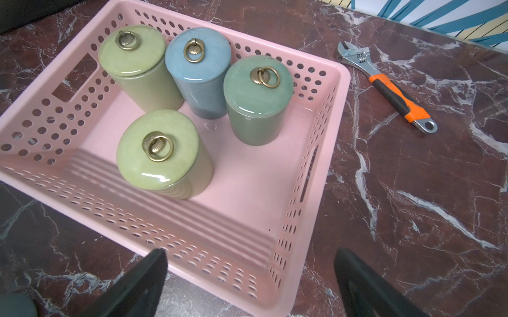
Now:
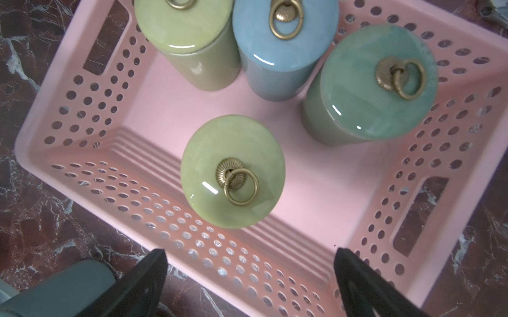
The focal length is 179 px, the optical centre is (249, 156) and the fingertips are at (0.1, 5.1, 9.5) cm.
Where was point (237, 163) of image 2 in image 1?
[158, 134]
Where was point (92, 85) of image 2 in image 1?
[57, 108]
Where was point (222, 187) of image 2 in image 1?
[145, 151]
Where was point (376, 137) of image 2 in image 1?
[265, 115]
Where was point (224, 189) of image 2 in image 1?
[147, 152]
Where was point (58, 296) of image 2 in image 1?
out of view
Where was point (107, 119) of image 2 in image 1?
[65, 139]
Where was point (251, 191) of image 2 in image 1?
[167, 151]
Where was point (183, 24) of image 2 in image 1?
[130, 59]
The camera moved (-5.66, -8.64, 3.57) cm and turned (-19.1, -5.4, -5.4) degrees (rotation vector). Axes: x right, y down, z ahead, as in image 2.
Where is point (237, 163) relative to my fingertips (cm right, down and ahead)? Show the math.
Match in image 1: (158, 134)
Lens distortion: small
Without the rotation = (158, 134) rotated by (19.1, 5.4, 5.4) degrees = (175, 62)
Disparity in y = 62 - 163 = -101 px
Pixels from centre = 62 - 156 = -94 px
Depth = (focal length × move down - pixels from centre × move ahead) / disparity = (179 × (-8.64) - (-94) × 3.57) / (-101) = (-1546.56 - (-335.58)) / (-101) = -1210.98 / (-101) = 12.0 cm
Right of the camera = (x - centre x) × depth / focal length = (237 - 249) × 12.0 / 179 = -0.8 cm
Down from the camera = (y - centre y) × depth / focal length = (163 - 156) × 12.0 / 179 = 0.5 cm
Offset = (right, down, depth) - fingertips = (-0.8, 0.5, 12.0) - (0.1, 5.1, 9.5) = (-0.9, -4.6, 2.5) cm
Between the fingers? no
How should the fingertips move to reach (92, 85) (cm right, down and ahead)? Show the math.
Match in image 1: (57, 108)
Lens distortion: small
Without the rotation = (57, 108) rotated by (19.1, 5.4, 5.4) degrees = (70, 24)
Disparity in y = 24 - 85 = -61 px
Pixels from centre = 24 - 156 = -132 px
Depth = (focal length × move down - pixels from centre × move ahead) / disparity = (179 × (-8.64) - (-132) × 3.57) / (-61) = (-1546.56 - (-471.24)) / (-61) = -1075.32 / (-61) = 17.6 cm
Right of the camera ≈ -15.5 cm
Down from the camera ≈ -6.5 cm
Offset = (right, down, depth) - fingertips = (-15.5, -6.5, 17.6) - (0.1, 5.1, 9.5) = (-15.6, -11.6, 8.1) cm
Between the fingers? no
